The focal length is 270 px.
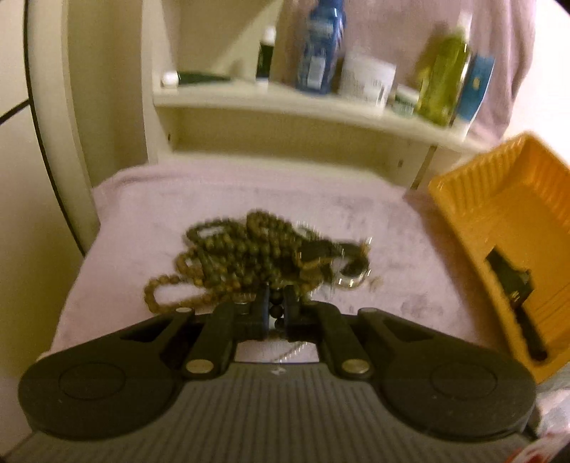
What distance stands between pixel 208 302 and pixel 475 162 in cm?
34.4

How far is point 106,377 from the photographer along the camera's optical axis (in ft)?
0.155

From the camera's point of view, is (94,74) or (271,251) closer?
(271,251)

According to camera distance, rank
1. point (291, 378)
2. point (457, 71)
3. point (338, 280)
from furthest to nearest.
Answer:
point (457, 71)
point (338, 280)
point (291, 378)

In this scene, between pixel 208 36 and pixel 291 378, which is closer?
pixel 291 378

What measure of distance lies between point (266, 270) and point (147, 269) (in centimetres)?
9.2

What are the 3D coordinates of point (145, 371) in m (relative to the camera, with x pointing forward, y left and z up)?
(0.054, 0.033, -0.036)

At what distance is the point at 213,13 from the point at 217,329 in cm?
33.3

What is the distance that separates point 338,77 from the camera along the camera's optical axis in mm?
277

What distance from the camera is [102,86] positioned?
0.895ft

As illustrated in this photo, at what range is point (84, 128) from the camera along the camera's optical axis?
0.991 feet

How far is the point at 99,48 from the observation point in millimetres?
234

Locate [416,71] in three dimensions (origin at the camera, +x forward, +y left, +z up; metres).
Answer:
(0.282, -0.188, 0.213)

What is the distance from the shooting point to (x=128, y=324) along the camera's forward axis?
15.1 cm

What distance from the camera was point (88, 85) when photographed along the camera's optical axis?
0.262m

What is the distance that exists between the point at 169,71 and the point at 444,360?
333 mm

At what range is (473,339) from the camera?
0.177 meters
